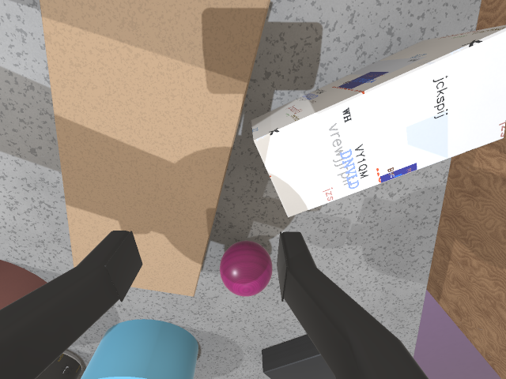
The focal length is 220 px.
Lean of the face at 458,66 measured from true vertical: 90 degrees
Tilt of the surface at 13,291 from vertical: 0 degrees
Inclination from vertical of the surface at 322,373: 90 degrees
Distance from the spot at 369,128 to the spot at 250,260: 4.2 inches
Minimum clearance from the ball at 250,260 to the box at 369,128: 1.9 inches
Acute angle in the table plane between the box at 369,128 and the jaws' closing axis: 25 degrees
